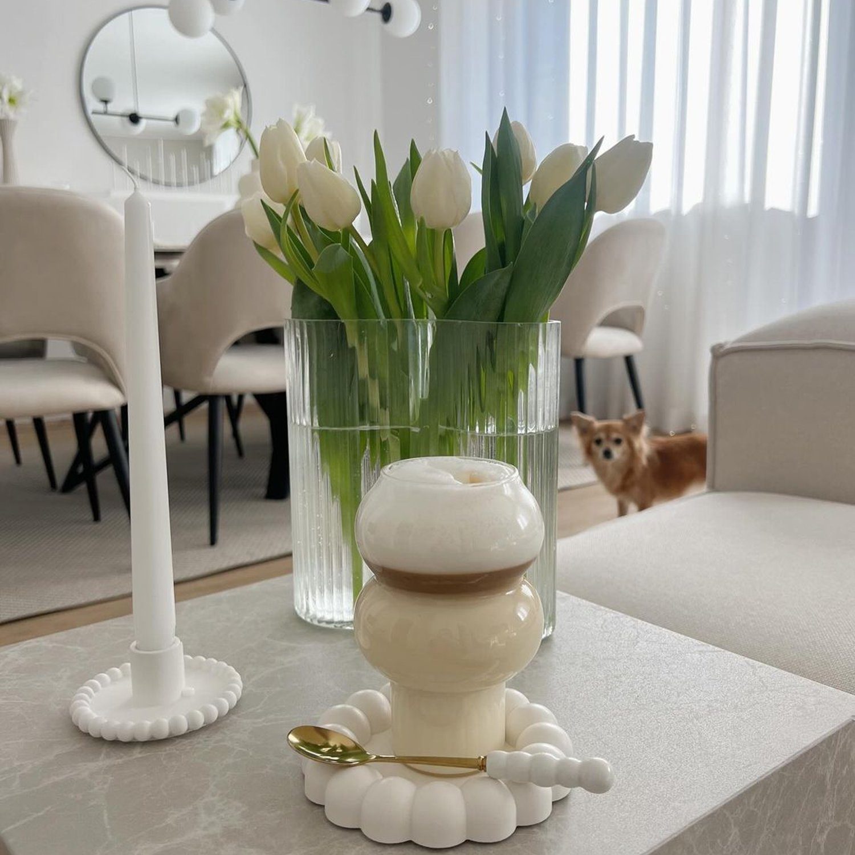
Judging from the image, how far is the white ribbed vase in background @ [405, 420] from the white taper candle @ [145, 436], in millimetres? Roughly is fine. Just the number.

206

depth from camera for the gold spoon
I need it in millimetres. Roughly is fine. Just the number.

663

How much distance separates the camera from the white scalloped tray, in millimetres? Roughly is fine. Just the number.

665

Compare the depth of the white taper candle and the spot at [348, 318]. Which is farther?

spot at [348, 318]

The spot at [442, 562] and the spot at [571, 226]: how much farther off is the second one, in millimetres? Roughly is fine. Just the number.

157

